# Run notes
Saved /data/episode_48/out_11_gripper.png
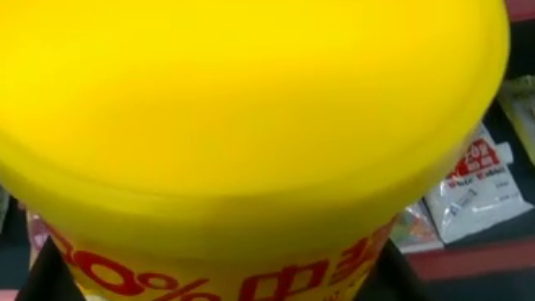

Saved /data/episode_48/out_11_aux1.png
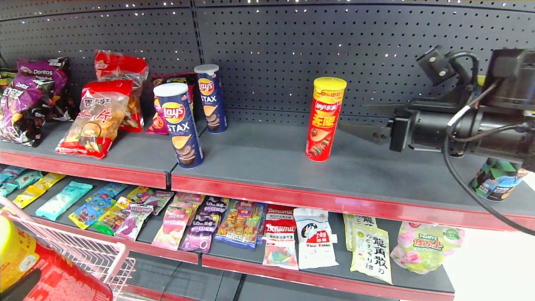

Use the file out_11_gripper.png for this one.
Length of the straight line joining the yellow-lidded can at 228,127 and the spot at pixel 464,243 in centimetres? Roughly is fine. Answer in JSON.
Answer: {"answer_cm": 77}
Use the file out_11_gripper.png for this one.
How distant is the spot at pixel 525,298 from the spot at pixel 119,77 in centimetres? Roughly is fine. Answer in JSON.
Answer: {"answer_cm": 127}
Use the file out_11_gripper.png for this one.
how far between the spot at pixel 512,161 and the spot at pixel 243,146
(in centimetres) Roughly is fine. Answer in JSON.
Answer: {"answer_cm": 86}
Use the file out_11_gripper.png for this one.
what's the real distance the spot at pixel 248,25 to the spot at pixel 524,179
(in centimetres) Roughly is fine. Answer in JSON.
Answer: {"answer_cm": 87}
